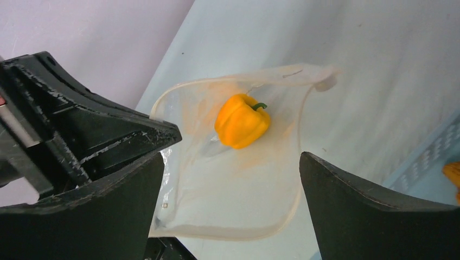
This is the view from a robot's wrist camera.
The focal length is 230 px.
Query: I'm about to grab the yellow pepper at 242,124. How wide is it? Roughly is fine.
Result: 3 inches
Query: Checking: how far is the light blue basket at 417,180 from my camera right now? Roughly is fine.
Result: 10 inches
Query: What distance is there between the yellow pepper at 242,124 and the light blue basket at 417,180? Roughly is fine.
Result: 9 inches
